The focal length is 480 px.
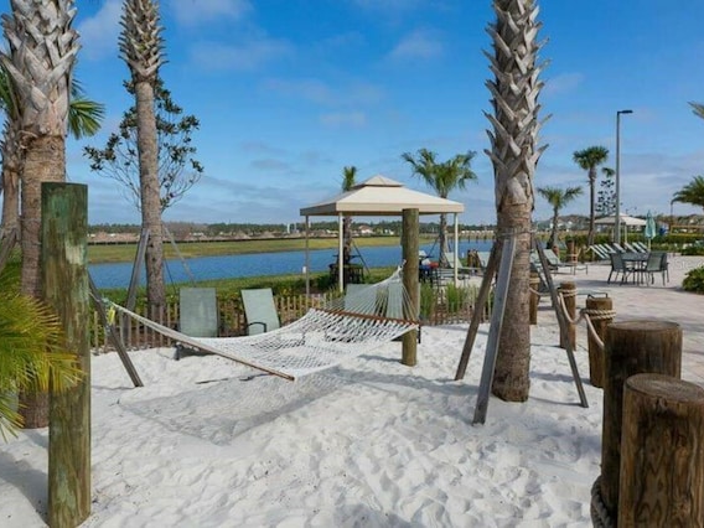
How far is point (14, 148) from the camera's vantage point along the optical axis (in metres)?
6.15

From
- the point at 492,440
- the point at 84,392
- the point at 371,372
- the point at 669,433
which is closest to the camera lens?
the point at 669,433

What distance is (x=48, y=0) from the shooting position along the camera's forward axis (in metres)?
3.03

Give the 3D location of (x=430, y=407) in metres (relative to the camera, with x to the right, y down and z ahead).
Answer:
(0.59, 1.08, 3.67)

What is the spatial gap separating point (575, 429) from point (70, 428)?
9.71 feet

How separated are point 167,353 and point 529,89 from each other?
4446 mm

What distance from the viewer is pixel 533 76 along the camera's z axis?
11.8 feet

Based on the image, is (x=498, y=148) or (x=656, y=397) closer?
(x=656, y=397)

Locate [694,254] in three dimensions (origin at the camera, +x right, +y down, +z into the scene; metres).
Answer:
(14.28, -0.39, 20.56)

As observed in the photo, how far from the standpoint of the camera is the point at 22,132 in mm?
3004

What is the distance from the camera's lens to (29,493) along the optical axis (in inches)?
95.8

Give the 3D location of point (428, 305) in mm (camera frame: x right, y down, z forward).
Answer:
(1078, 589, 6894)

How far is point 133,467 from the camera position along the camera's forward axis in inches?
109

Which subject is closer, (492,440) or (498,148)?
(492,440)

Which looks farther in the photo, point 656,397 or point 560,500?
point 560,500

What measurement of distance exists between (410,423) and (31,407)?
8.73 feet

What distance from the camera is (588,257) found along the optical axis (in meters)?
20.4

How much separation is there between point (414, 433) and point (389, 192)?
574 cm

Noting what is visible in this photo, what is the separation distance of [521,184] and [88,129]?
637 cm

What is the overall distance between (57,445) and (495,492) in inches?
84.2

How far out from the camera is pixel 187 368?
4845mm

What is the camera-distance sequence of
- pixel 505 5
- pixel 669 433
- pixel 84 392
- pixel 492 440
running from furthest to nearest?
pixel 505 5 > pixel 492 440 > pixel 84 392 > pixel 669 433

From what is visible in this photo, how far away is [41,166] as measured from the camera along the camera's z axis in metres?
3.09
